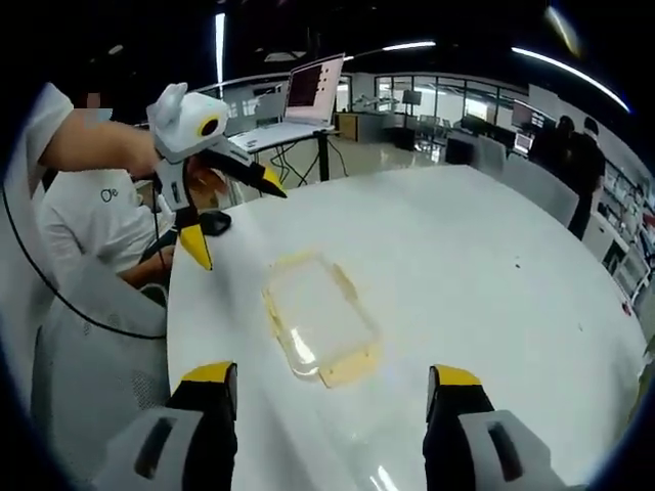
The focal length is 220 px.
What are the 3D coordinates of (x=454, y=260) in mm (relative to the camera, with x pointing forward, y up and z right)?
(317, 0, 212)

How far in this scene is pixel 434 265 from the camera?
12.26 inches

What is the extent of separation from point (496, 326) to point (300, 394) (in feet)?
0.859

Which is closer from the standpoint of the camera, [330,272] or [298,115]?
[330,272]

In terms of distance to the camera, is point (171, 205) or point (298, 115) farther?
point (298, 115)

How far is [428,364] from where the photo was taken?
0.198 metres

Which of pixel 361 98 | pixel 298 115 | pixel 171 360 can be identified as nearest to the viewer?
pixel 171 360

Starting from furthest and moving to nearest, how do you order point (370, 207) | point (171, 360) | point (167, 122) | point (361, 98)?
point (361, 98) > point (370, 207) > point (171, 360) > point (167, 122)

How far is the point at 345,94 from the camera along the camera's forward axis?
4.495 m

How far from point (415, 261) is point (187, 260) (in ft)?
1.337

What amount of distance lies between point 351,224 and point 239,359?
11.89 inches

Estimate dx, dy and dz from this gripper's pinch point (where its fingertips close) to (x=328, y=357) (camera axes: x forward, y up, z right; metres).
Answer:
(0.087, -0.049, -0.012)

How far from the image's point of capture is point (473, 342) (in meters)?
0.208

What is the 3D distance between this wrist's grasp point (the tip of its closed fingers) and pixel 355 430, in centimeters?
10.8

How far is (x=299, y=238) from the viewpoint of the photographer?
37.9 centimetres

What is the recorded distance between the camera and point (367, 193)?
50.9cm

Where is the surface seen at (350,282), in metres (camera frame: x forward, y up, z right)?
(0.282, -0.030, 0.029)

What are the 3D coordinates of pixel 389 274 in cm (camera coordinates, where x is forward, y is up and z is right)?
(30.3, -2.1, 8.8)

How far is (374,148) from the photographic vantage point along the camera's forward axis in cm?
382.6

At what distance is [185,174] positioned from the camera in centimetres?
18.7

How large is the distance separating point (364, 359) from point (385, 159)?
3.688 metres

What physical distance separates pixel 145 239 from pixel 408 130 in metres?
4.937

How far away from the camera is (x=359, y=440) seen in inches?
5.73

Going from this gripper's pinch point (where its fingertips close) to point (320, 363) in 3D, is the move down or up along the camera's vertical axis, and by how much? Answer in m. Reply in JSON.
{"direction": "down", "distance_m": 0.054}

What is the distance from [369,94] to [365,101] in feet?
2.016

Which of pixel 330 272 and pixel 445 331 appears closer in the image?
pixel 445 331

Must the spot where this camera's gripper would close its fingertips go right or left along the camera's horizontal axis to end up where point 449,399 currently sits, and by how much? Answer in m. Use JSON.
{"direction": "right", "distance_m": 0.039}
